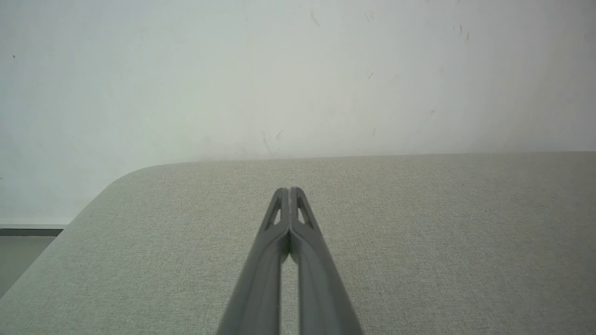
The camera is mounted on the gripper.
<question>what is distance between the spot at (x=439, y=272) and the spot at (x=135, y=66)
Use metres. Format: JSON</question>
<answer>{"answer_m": 0.622}</answer>
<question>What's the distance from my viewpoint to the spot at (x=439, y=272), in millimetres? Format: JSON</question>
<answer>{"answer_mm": 216}</answer>
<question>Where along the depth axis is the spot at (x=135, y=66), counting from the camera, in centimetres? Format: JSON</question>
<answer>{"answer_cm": 47.0}</answer>
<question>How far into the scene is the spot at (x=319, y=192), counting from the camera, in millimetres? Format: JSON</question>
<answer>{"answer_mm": 331}</answer>
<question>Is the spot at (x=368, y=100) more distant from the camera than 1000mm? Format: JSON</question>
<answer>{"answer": false}</answer>
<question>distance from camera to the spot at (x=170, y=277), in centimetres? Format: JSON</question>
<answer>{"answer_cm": 23.3}</answer>
